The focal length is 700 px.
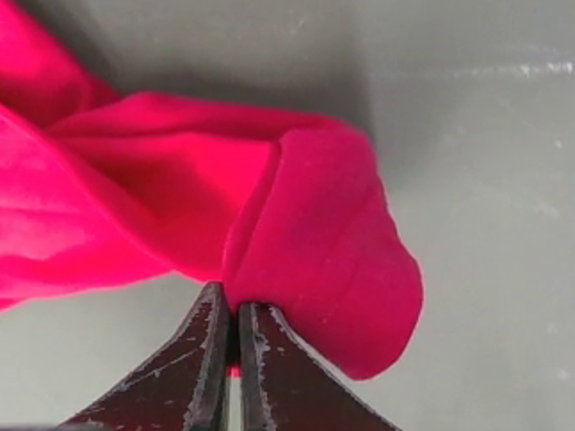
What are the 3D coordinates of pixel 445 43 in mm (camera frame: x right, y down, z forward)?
(48, -53, 215)

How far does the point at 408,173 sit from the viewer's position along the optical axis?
0.777 feet

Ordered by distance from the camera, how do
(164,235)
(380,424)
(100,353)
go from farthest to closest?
(100,353), (164,235), (380,424)

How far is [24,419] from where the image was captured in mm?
327

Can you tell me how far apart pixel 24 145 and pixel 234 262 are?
4.94 inches

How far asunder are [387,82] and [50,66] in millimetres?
112

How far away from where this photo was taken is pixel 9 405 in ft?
1.063

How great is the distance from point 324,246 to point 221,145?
7.9 centimetres

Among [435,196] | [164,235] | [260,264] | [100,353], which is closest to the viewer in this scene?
[260,264]

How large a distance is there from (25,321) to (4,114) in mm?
109

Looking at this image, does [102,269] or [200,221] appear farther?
[102,269]

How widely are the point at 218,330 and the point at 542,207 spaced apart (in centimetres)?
15.7

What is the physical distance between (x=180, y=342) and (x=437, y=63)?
0.477ft

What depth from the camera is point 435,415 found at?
0.280 metres

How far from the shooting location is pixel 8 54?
0.229 metres

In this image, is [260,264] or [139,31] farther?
[139,31]

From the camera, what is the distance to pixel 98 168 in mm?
227

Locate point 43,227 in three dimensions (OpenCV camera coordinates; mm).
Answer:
(-88, 4, 248)

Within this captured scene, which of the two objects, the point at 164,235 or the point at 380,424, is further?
the point at 164,235

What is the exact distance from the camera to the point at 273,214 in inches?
5.73

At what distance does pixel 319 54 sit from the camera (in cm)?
22.3

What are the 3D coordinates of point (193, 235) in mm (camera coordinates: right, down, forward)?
(-29, 6, 213)

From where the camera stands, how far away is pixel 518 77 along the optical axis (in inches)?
8.49
